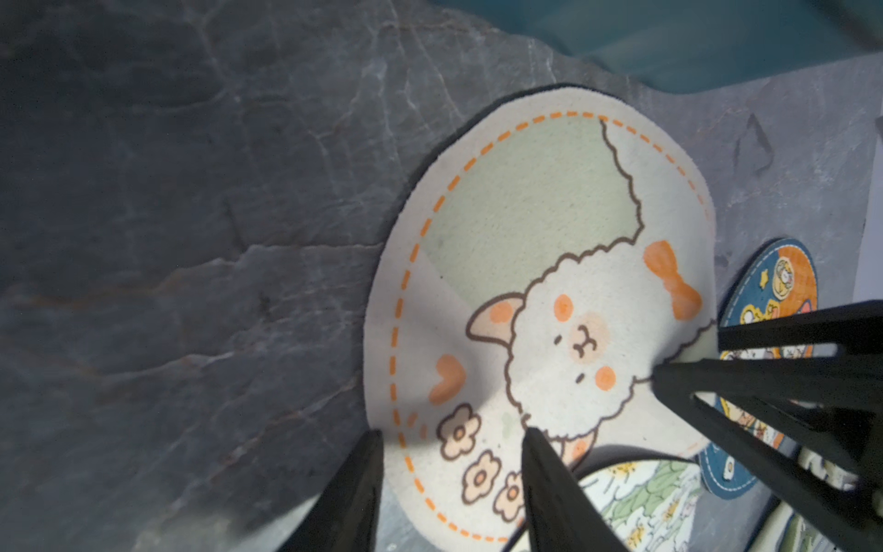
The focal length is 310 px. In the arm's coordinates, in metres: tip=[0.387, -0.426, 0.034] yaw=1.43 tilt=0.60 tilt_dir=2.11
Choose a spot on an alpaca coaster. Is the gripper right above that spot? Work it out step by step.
Alpaca coaster: pixel (544, 280)
Where the gripper would land: (430, 430)
Gap right in the picture ≈ 0.045 m
Gap up in the picture ≈ 0.045 m
Picture right, in the arm's axes = (cos(yaw), sin(yaw)) = (cos(1.43), sin(1.43)) = (0.140, 0.990)
Picture up, in the arm's axes = (-sin(yaw), cos(yaw)) = (-0.990, 0.140)
Move = gap right × picture right + gap up × picture up = 0.045 × (0.140, 0.990) + 0.045 × (-0.990, 0.140) = (-0.038, 0.051) m
Target = tip + move = (0.387, -0.426) + (-0.038, 0.051) = (0.349, -0.375) m
Distance to move = √((-0.038)² + 0.051²) = 0.064 m
Lined up (within 0.02 m)? 0.064 ≥ 0.02, so no
